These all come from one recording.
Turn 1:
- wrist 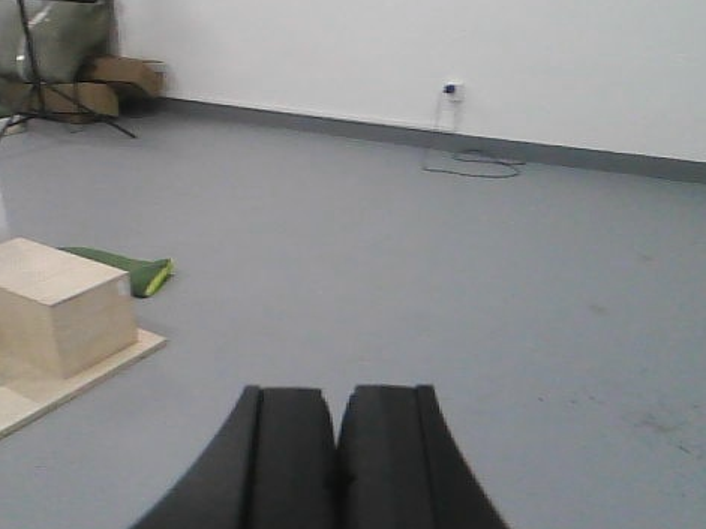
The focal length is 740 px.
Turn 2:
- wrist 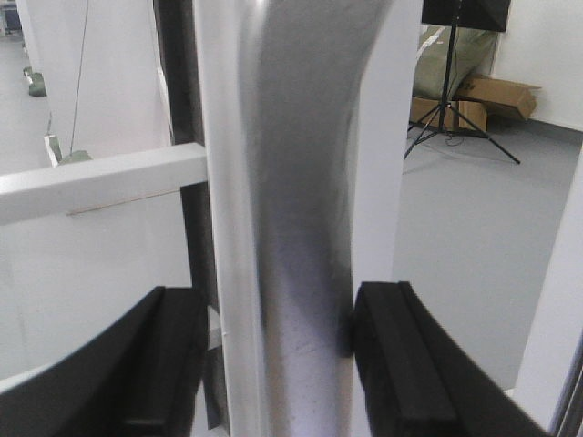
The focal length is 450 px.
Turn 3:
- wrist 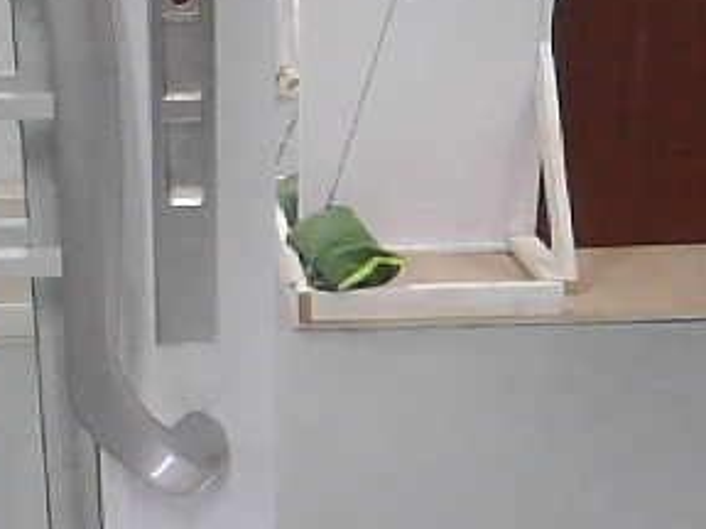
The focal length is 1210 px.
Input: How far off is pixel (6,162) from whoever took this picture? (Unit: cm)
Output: Looks like 49 cm.
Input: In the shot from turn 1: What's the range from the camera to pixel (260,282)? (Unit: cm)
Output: The depth is 235 cm.
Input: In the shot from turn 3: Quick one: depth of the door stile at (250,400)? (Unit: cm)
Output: The depth is 53 cm.
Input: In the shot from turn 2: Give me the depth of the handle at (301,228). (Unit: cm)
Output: About 10 cm from the camera.
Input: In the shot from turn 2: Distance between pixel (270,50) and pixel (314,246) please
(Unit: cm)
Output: About 4 cm.
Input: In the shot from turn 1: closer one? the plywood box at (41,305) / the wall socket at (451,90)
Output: The plywood box.
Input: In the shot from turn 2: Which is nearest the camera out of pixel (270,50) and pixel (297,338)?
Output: Pixel (270,50) is in front.
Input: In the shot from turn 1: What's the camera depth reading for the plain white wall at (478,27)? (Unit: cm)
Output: I'd estimate 331 cm.
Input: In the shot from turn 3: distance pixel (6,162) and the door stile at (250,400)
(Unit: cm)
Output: Roughly 15 cm.
